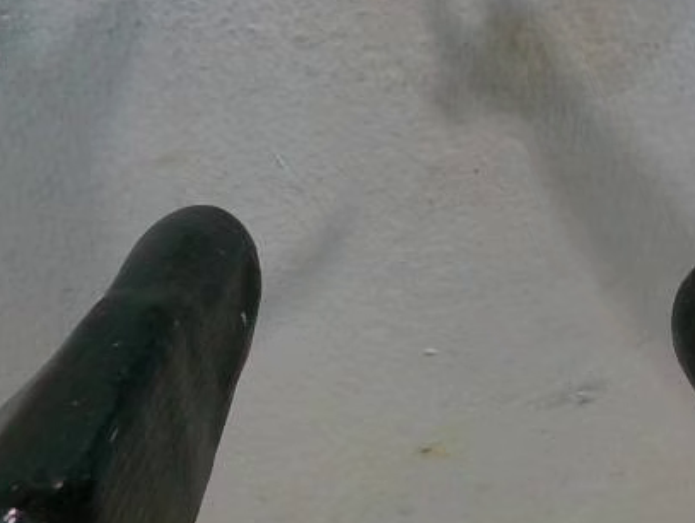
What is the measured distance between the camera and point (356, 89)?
216 millimetres

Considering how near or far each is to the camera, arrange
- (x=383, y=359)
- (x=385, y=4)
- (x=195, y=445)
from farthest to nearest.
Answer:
(x=383, y=359), (x=385, y=4), (x=195, y=445)

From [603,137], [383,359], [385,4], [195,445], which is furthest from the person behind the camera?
[383,359]

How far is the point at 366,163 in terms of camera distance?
0.230 meters

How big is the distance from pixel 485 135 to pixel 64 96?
130mm

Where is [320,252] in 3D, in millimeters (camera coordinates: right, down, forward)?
(-9, -3, 245)

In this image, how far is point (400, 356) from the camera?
277mm

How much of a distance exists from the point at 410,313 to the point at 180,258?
7.30 inches

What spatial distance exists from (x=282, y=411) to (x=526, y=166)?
0.134 metres

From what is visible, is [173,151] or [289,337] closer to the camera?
[173,151]

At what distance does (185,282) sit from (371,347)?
0.194 m

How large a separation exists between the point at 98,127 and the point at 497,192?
13.2 cm

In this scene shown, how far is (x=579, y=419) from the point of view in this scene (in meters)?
0.317

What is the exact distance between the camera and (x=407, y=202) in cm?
24.0

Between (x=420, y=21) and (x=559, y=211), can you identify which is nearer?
(x=420, y=21)

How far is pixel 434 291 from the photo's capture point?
263 millimetres

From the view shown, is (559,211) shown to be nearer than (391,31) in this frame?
No

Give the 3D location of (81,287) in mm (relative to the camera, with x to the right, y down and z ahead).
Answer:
(-86, 8, 236)

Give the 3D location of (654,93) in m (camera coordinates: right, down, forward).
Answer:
(0.108, -0.059, 0.231)

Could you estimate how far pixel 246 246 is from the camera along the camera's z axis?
102mm

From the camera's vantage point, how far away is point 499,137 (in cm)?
23.2

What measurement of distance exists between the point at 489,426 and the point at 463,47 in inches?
6.78

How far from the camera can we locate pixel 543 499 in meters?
0.343
